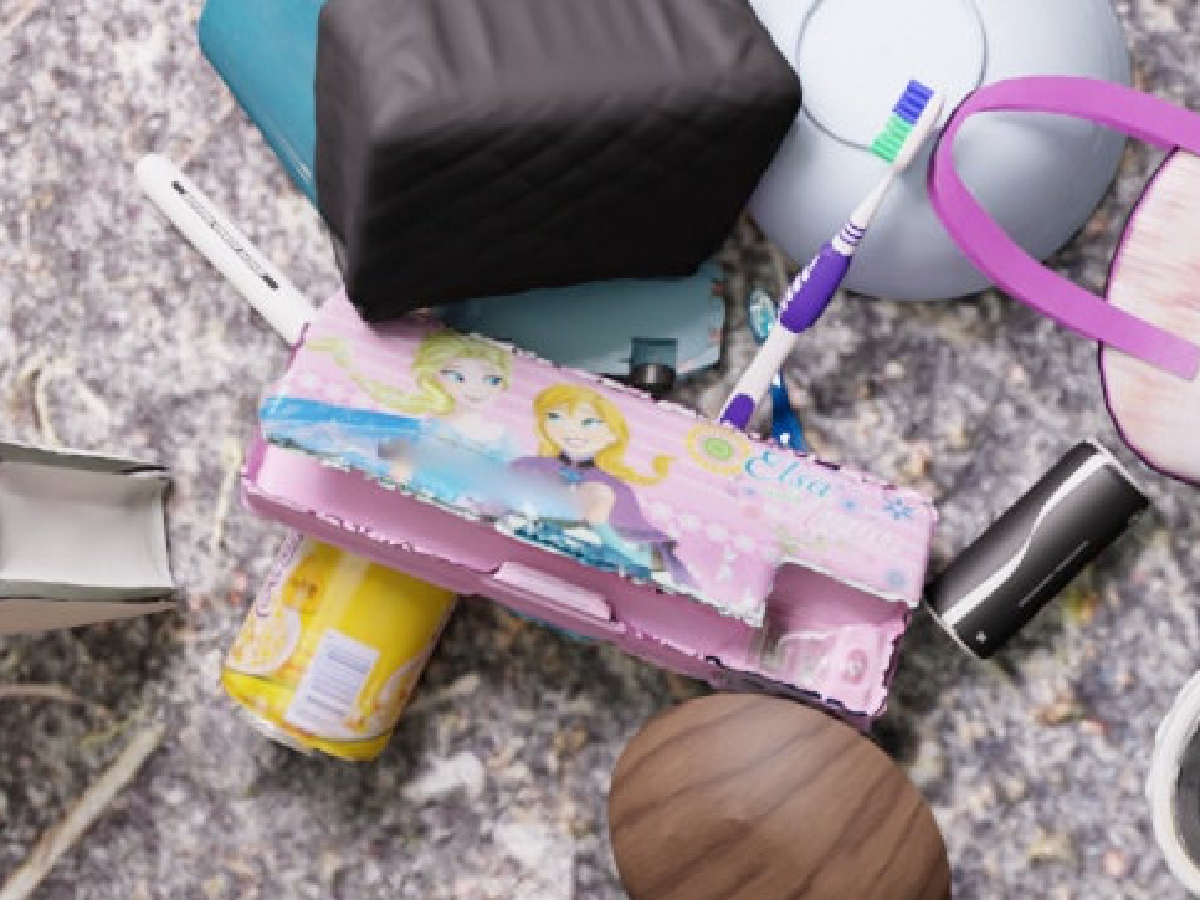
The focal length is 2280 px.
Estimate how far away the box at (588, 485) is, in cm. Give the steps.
Edges: (268, 393), (909, 621)
True span: about 22.9 cm
Apparent span = sqrt((909 - 268)^2 + (621 - 393)^2) = 680 px
Distance = focal length * true span / apparent span = 2280 * 22.9 / 680 = 76.8 cm
